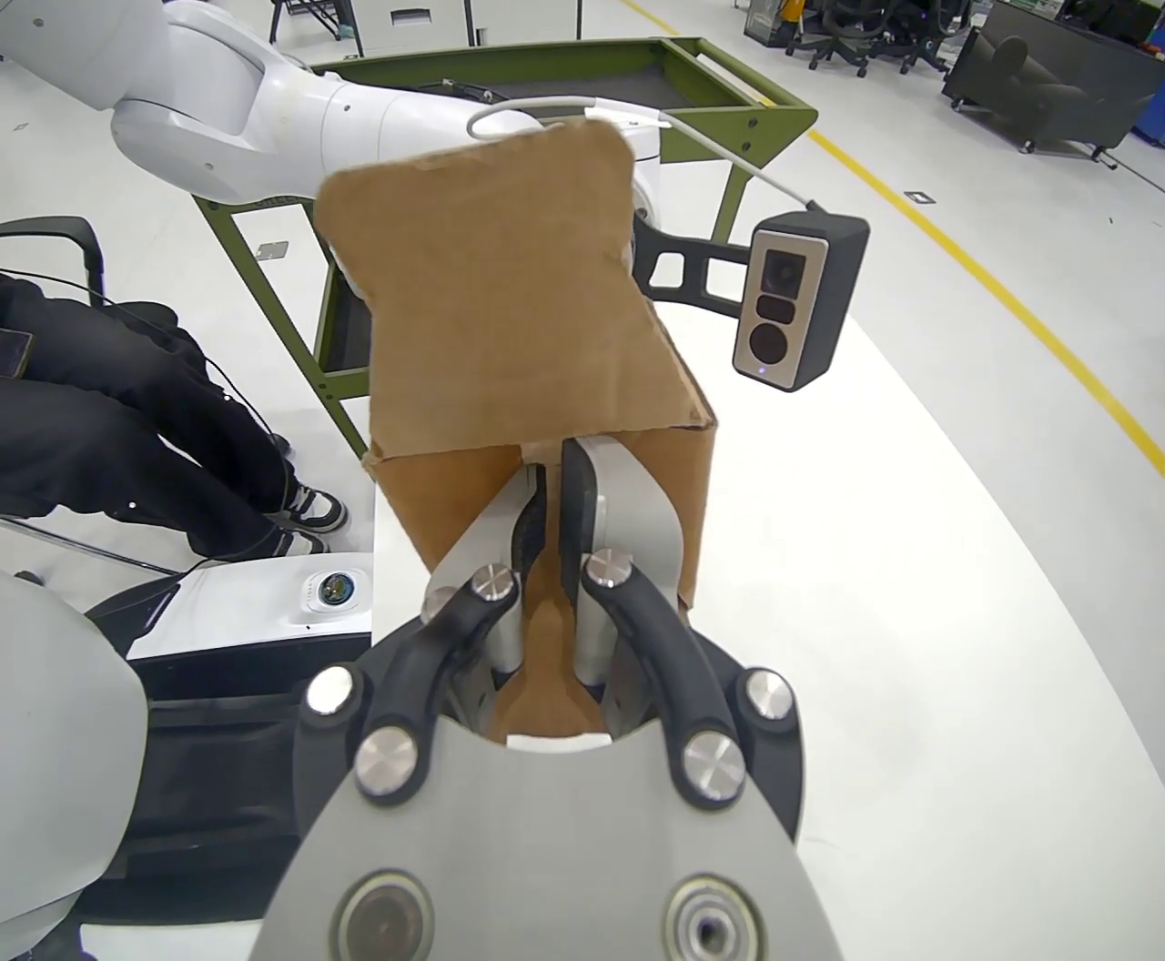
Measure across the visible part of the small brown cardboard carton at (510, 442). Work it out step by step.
Real span ≈ 8.4 cm
Edge pixels: (371, 472), (705, 401)
Span in the image = √((705 - 371)² + (472 - 401)²) = 341 px
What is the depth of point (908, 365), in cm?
136.9
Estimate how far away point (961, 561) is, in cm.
36.6
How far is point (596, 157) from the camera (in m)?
0.084
